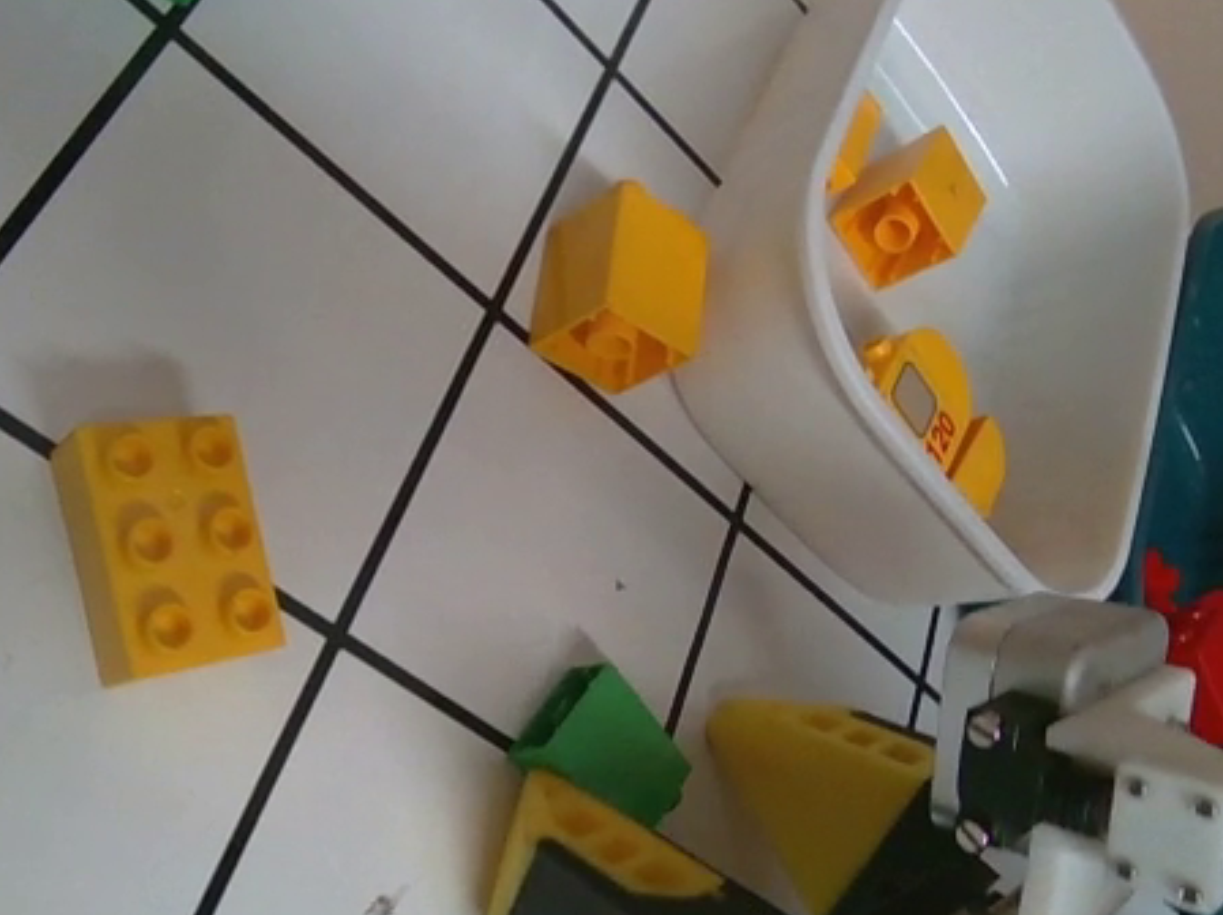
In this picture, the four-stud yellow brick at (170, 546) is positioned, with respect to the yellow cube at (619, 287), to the left.
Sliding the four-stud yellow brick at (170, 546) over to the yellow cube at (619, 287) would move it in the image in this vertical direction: up.
